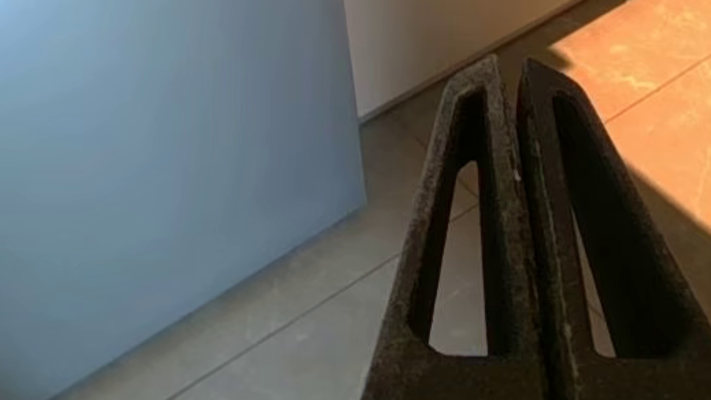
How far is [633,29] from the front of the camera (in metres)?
1.38

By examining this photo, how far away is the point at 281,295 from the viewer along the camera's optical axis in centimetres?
114.8

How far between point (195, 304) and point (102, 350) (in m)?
0.12

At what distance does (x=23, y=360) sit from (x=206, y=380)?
0.667 ft

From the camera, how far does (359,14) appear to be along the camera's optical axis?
1.05 m

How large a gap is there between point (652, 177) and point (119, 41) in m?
0.74

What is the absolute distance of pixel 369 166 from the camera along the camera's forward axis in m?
1.26

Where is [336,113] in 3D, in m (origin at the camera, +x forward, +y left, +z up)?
(1.028, 0.022, 0.102)

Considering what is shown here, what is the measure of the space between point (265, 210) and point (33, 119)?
328mm

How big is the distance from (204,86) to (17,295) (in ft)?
0.92

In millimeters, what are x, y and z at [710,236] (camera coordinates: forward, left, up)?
(1130, -460, -47)

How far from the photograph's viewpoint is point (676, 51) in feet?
4.39

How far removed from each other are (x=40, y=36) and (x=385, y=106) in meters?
0.56

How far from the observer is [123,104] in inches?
33.28

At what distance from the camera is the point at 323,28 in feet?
3.04

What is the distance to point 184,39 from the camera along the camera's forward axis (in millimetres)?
836

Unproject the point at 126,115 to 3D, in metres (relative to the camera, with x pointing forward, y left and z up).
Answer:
(0.857, 0.214, 0.082)

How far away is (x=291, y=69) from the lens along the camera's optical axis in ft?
3.08
